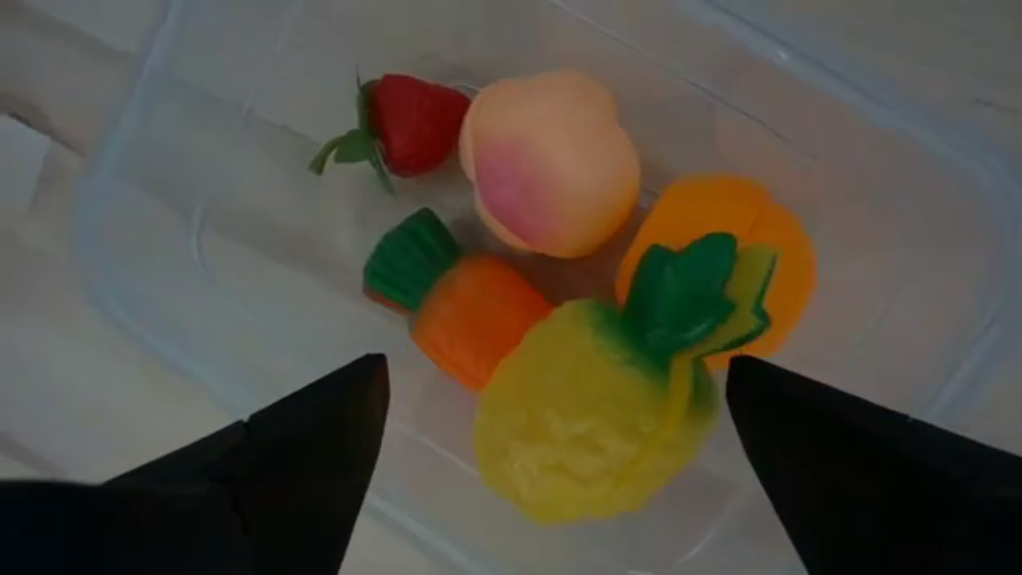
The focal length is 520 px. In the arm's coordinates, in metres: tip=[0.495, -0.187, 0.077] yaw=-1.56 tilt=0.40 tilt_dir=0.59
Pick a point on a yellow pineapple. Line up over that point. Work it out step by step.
Yellow pineapple: at (583, 424)
Going straight down, the gripper lands at: (563, 381)
Gap right in the picture ≈ 0.005 m
Gap up in the picture ≈ -0.008 m
Picture right, in the arm's axes = (cos(yaw), sin(yaw)) = (cos(-1.56), sin(-1.56)) = (0.011, -1.000)
Picture up, in the arm's axes = (-sin(yaw), cos(yaw)) = (1.000, 0.011)
Move = gap right * picture right + gap up * picture up = 0.005 * (0.011, -1.000) + (-0.008) * (1.000, 0.011) = (-0.008, -0.005) m
Target = tip + move = (0.495, -0.187) + (-0.008, -0.005) = (0.487, -0.192) m
Distance to move = sqrt((-0.008)^2 + (-0.005)^2) = 0.009 m
Lined up to begin with (within 0.02 m)? 0.009 < 0.02, so yes
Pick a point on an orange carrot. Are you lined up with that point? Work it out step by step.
Orange carrot: at (478, 312)
Going straight down, the gripper lands at: (563, 381)
Gap right in the picture ≈ -0.028 m
Gap up in the picture ≈ 0.013 m
Picture right, in the arm's axes = (cos(yaw), sin(yaw)) = (cos(-1.56), sin(-1.56)) = (0.011, -1.000)
Picture up, in the arm's axes = (-sin(yaw), cos(yaw)) = (1.000, 0.011)
Move = gap right * picture right + gap up * picture up = -0.028 * (0.011, -1.000) + 0.013 * (1.000, 0.011) = (0.013, 0.028) m
Target = tip + move = (0.495, -0.187) + (0.013, 0.028) = (0.508, -0.159) m
Distance to move = sqrt(0.013^2 + 0.028^2) = 0.031 m
Lined up (within 0.02 m)? 0.031 >= 0.02, so no
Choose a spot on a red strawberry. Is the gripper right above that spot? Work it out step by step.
Red strawberry: at (419, 123)
Going straight down, the gripper lands at: (563, 381)
Gap right in the picture ≈ -0.048 m
Gap up in the picture ≈ 0.070 m
Picture right, in the arm's axes = (cos(yaw), sin(yaw)) = (cos(-1.56), sin(-1.56)) = (0.011, -1.000)
Picture up, in the arm's axes = (-sin(yaw), cos(yaw)) = (1.000, 0.011)
Move = gap right * picture right + gap up * picture up = -0.048 * (0.011, -1.000) + 0.070 * (1.000, 0.011) = (0.069, 0.049) m
Target = tip + move = (0.495, -0.187) + (0.069, 0.049) = (0.564, -0.138) m
Distance to move = sqrt(0.069^2 + 0.049^2) = 0.085 m
Lined up (within 0.02 m)? 0.085 >= 0.02, so no
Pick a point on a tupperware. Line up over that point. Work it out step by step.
Tupperware: at (144, 208)
Going straight down, the gripper lands at: (563, 381)
Gap right in the picture ≈ -0.170 m
Gap up in the picture ≈ 0.052 m
Picture right, in the arm's axes = (cos(yaw), sin(yaw)) = (cos(-1.56), sin(-1.56)) = (0.011, -1.000)
Picture up, in the arm's axes = (-sin(yaw), cos(yaw)) = (1.000, 0.011)
Move = gap right * picture right + gap up * picture up = -0.170 * (0.011, -1.000) + 0.052 * (1.000, 0.011) = (0.050, 0.171) m
Target = tip + move = (0.495, -0.187) + (0.050, 0.171) = (0.545, -0.016) m
Distance to move = sqrt(0.050^2 + 0.171^2) = 0.178 m
Lined up to begin with (within 0.02 m)? 0.178 >= 0.02, so no
